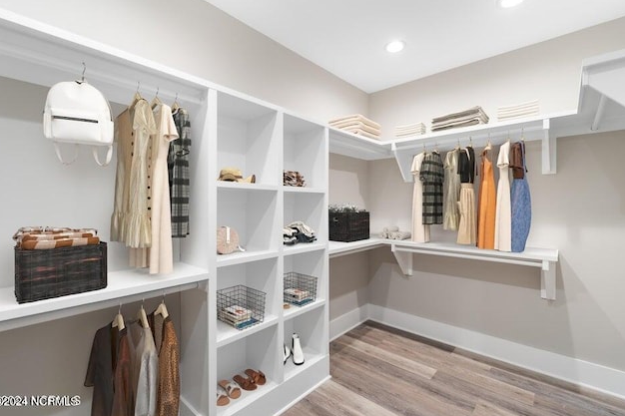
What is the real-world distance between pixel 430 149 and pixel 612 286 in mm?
1619

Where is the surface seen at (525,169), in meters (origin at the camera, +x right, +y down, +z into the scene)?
(1.55, -0.28, 2.15)

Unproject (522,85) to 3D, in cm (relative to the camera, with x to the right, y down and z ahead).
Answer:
(170, -99, 237)

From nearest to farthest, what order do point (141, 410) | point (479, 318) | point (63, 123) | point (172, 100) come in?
point (63, 123) → point (141, 410) → point (172, 100) → point (479, 318)

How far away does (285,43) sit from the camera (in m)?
2.32

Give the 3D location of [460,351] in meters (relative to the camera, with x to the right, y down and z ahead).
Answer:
(1.31, 1.27, 2.61)

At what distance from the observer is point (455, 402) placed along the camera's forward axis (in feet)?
6.30

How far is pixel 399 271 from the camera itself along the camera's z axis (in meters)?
3.10

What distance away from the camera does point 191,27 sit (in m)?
1.78

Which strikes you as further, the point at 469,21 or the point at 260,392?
the point at 469,21

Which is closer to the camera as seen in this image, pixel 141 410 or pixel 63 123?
pixel 63 123

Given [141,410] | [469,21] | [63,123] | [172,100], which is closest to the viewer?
[63,123]

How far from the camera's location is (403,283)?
3.07m

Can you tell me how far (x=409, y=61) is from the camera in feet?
8.50

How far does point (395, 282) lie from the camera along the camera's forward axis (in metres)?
3.12

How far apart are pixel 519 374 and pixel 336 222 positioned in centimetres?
182

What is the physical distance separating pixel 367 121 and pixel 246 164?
1.22 meters

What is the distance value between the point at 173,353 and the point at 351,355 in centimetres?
161

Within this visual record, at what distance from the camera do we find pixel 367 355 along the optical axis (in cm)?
251

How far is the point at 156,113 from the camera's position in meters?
1.38

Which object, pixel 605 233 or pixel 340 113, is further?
pixel 340 113

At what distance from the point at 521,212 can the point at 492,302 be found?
0.91m

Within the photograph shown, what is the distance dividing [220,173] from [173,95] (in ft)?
1.50
